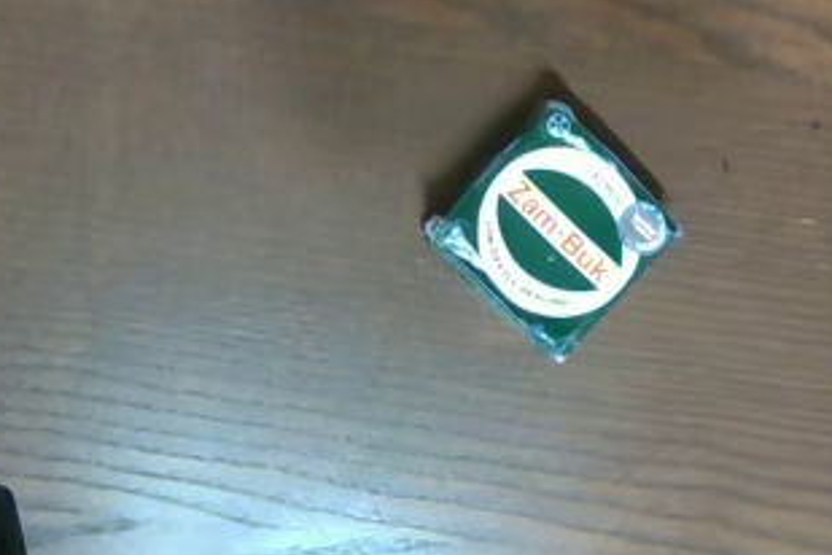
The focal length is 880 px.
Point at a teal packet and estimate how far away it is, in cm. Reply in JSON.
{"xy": [558, 227], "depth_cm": 29.0}
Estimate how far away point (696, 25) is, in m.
0.32
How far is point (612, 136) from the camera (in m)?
0.32
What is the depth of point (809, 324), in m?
0.33
